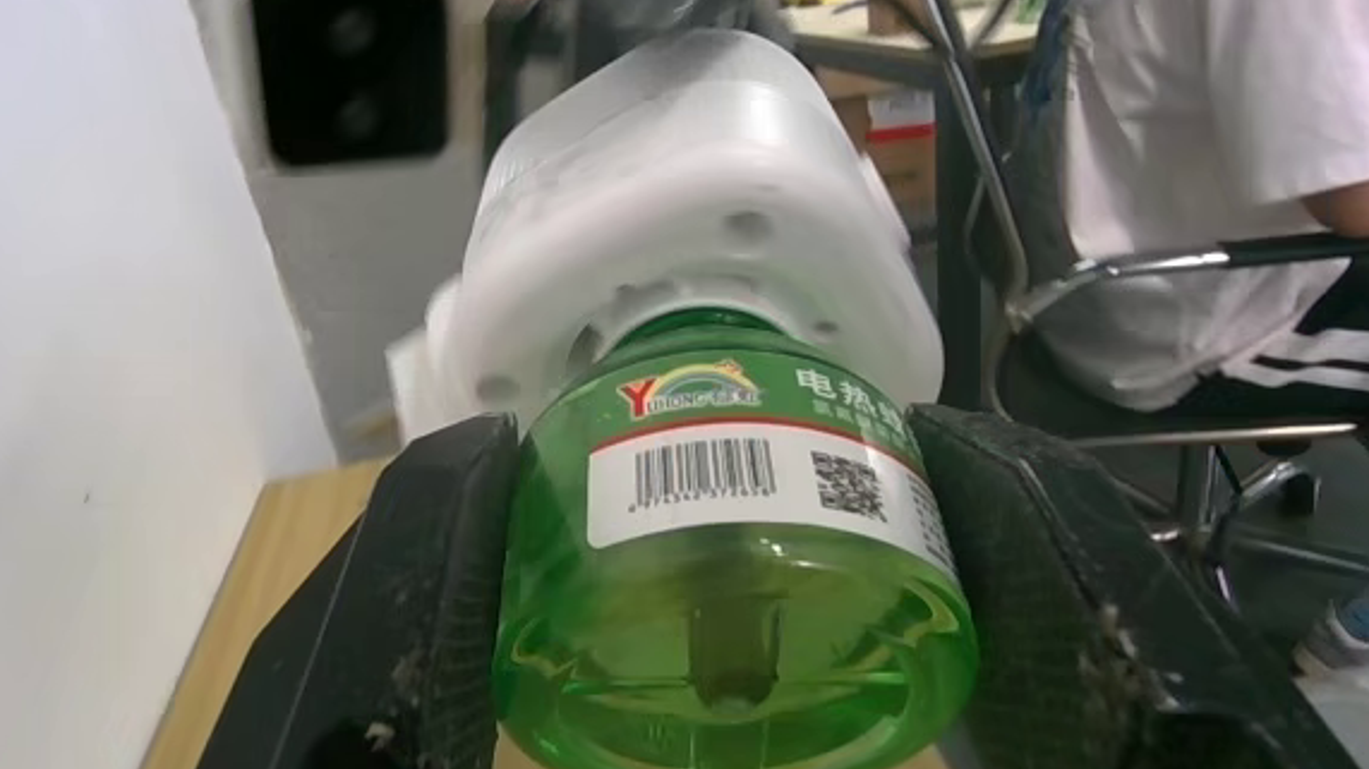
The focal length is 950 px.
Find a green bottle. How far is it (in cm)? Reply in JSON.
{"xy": [739, 619], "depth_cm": 7.2}
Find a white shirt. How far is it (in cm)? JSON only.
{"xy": [1235, 46], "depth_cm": 78.3}
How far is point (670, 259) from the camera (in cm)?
10.5
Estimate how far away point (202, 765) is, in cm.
5.7
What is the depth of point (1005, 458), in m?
0.075
